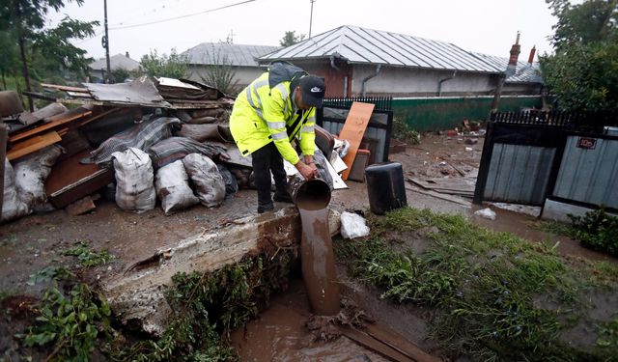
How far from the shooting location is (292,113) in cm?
309

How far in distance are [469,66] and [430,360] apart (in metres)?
15.2

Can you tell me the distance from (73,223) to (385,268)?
334 centimetres

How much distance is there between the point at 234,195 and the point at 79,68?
44.7ft

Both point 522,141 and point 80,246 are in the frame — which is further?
point 522,141

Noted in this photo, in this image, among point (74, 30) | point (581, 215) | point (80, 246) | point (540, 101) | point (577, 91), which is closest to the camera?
point (80, 246)

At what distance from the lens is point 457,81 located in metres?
14.8

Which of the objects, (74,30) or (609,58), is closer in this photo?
(609,58)

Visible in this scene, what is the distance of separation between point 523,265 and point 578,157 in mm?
2287

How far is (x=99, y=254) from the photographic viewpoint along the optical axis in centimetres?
291

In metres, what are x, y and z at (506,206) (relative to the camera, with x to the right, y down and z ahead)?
(3.08, 0.39, 5.10)

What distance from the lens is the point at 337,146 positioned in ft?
19.6

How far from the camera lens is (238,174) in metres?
4.64

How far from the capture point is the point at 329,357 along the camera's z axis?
2783 mm

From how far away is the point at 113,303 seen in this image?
234cm

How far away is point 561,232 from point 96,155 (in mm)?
5945

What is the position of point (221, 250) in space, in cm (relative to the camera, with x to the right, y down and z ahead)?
(-77, 61, 288)

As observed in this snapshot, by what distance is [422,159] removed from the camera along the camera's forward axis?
328 inches

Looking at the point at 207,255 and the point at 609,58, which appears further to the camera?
the point at 609,58

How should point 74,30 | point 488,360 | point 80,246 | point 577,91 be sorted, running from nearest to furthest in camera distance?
point 488,360, point 80,246, point 577,91, point 74,30

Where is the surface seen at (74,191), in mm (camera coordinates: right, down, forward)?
(-2689, 122, 3748)

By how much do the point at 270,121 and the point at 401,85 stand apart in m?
10.2

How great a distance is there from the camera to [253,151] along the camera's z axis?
3215mm
